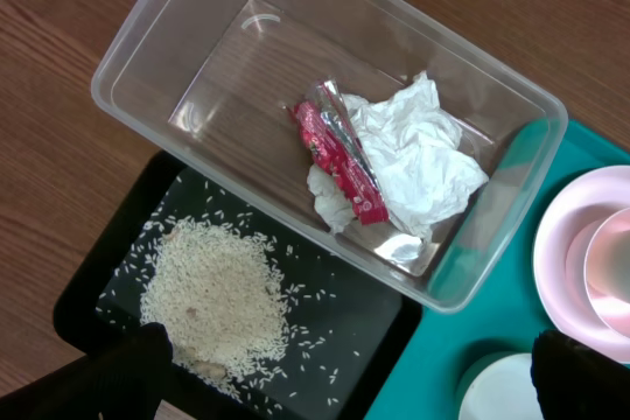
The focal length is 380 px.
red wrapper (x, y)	x=342, y=163
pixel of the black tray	x=352, y=315
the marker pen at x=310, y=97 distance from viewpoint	Not in the image.
